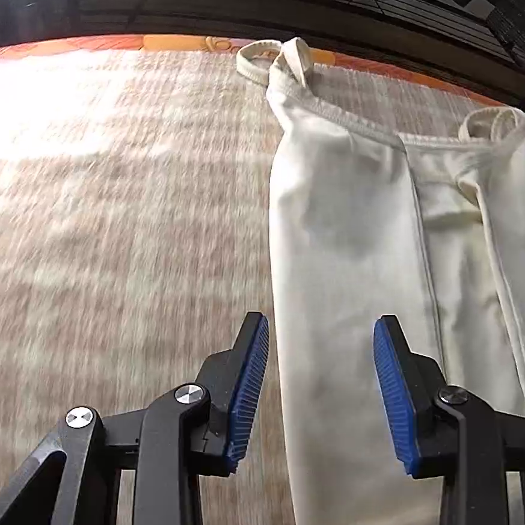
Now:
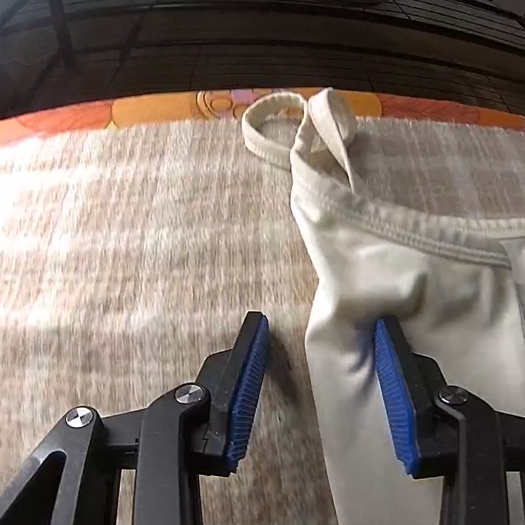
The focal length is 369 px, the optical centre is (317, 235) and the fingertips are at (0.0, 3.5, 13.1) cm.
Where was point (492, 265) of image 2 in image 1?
[392, 146]
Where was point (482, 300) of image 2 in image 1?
[385, 164]
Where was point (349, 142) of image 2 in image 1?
[307, 74]
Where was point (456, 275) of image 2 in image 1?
[367, 150]
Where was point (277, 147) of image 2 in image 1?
[259, 69]
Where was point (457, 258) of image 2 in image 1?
[368, 137]
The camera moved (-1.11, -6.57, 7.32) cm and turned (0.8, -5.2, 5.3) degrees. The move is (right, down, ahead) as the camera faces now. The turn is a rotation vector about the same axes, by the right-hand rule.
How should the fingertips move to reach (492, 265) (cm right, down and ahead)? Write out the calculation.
Same point in image 1: (392, 146)
Lens distortion: large, but it has little effect on this depth
Without the rotation = (392, 146) rotated by (-0.8, 5.2, -5.3) degrees = (419, 141)
Parallax in y = 141 - 265 = -124 px
Pixels from centre = 141 - 235 = -94 px
Depth = (focal length × move down - pixels from centre × move ahead) / parallax = (369 × (-6.57) - (-94) × 7.32) / (-124) = (-2424.33 - (-688.08)) / (-124) = -1736.25 / (-124) = 14.0 cm
Right of the camera ≈ 7.2 cm
Down from the camera ≈ 1.3 cm
Offset = (right, down, depth) - fingertips = (7.2, 1.3, 14.0) - (0.0, 3.5, 13.1) = (7.2, -2.2, 0.9) cm
Between the fingers? no
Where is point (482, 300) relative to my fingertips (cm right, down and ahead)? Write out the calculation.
Same point in image 1: (385, 164)
Lens distortion: large, but it has little effect on this depth
Without the rotation = (385, 164) rotated by (-0.8, 5.2, -5.3) degrees = (413, 160)
Parallax in y = 160 - 300 = -140 px
Pixels from centre = 160 - 235 = -75 px
Depth = (focal length × move down - pixels from centre × move ahead) / parallax = (369 × (-6.57) - (-75) × 7.32) / (-140) = (-2424.33 - (-549)) / (-140) = -1875.33 / (-140) = 13.4 cm
Right of the camera ≈ 6.5 cm
Down from the camera ≈ 2.6 cm
Offset = (right, down, depth) - fingertips = (6.5, 2.6, 13.4) - (0.0, 3.5, 13.1) = (6.5, -0.9, 0.3) cm
Between the fingers? no
